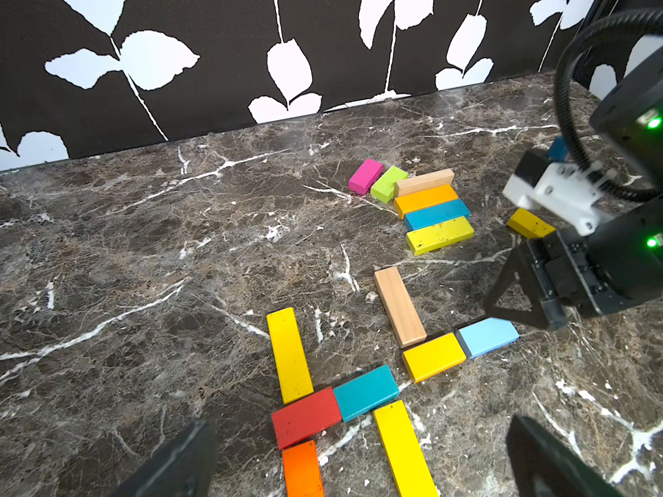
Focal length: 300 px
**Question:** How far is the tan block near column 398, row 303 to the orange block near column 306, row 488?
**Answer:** roughly 18.4 centimetres

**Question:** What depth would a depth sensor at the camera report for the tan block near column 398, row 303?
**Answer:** roughly 34.3 centimetres

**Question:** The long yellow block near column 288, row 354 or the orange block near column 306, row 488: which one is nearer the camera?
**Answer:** the orange block

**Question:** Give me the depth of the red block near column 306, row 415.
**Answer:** roughly 27.7 centimetres

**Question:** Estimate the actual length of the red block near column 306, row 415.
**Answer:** roughly 5.9 centimetres

